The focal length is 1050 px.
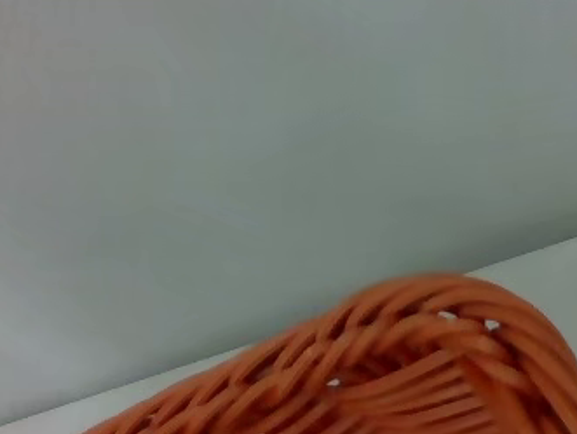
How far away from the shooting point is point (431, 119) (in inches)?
15.62

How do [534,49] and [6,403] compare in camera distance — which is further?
[6,403]

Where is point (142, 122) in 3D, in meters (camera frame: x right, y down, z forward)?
(-0.056, -0.036, 0.417)

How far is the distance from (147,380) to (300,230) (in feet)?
0.500

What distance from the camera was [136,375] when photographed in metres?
0.565

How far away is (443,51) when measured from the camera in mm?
371

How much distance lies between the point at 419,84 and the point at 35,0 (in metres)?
0.135

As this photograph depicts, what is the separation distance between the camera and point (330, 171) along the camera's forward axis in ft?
1.396

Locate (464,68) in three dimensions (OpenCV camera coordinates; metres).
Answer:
(0.063, -0.053, 0.375)

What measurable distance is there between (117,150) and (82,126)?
0.017 m

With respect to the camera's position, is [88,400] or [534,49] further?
[88,400]

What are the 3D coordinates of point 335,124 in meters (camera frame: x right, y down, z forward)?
(0.018, -0.035, 0.404)

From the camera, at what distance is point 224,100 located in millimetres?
402

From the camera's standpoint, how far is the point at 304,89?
0.393m

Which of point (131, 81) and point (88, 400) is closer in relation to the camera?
point (131, 81)

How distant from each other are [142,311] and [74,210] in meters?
0.076

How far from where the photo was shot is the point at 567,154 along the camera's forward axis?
1.319ft

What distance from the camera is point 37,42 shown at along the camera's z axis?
15.41 inches

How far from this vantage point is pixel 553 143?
39.9 cm

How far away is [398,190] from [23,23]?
0.504 feet

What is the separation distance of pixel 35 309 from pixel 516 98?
26.6 centimetres
